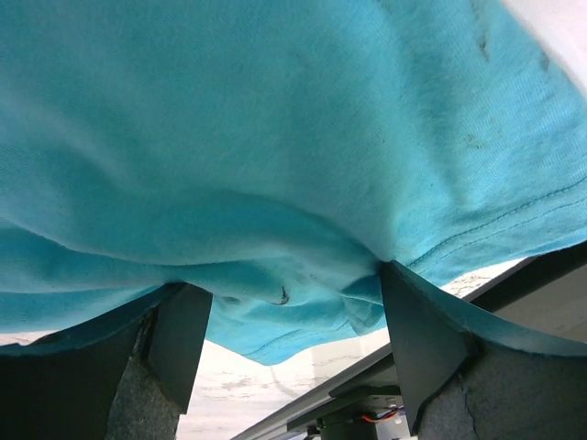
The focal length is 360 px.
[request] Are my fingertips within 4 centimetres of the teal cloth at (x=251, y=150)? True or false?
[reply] false
